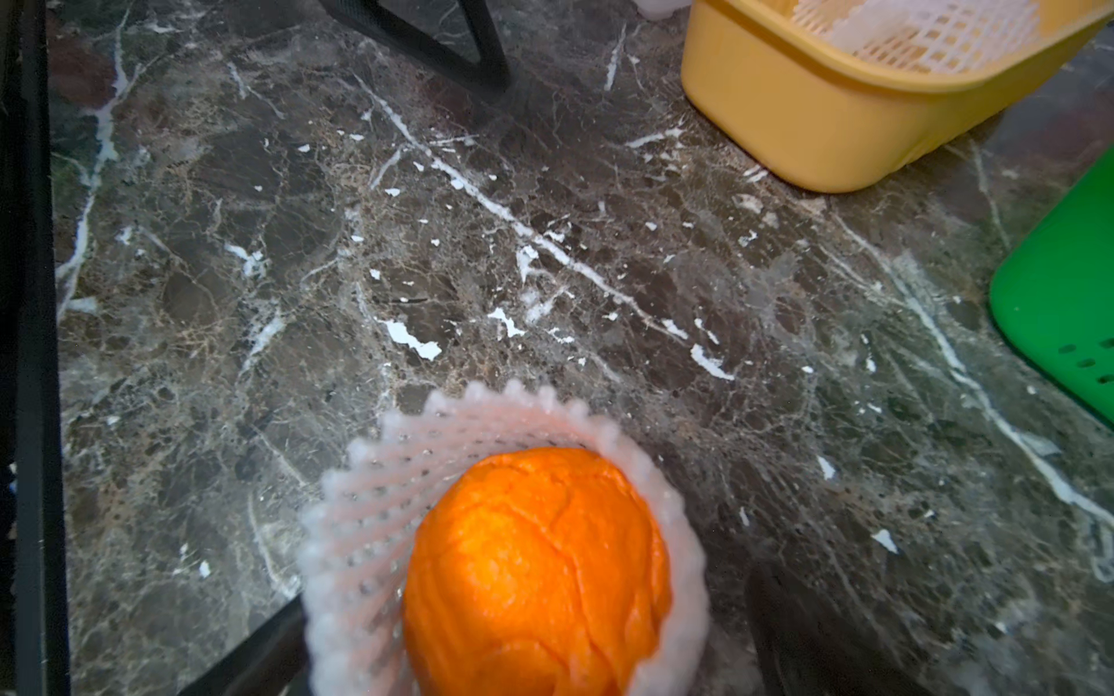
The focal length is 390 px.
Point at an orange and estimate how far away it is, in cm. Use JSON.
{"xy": [535, 573], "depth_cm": 7.9}
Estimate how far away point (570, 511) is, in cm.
8.8
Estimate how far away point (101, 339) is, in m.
0.18
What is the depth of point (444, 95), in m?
0.26
